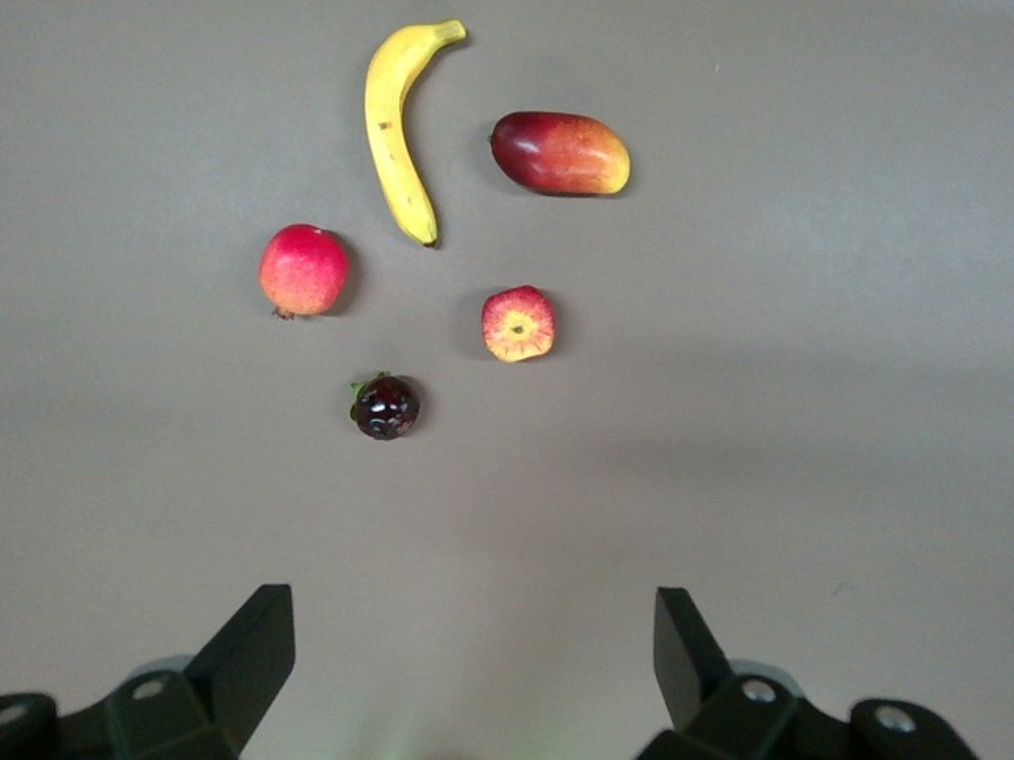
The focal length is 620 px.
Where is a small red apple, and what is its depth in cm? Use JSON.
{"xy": [520, 322], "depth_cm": 52.5}
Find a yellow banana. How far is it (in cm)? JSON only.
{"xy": [398, 133], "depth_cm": 52.8}
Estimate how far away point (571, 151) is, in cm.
51.0
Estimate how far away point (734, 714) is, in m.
0.099
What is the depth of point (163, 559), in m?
0.650
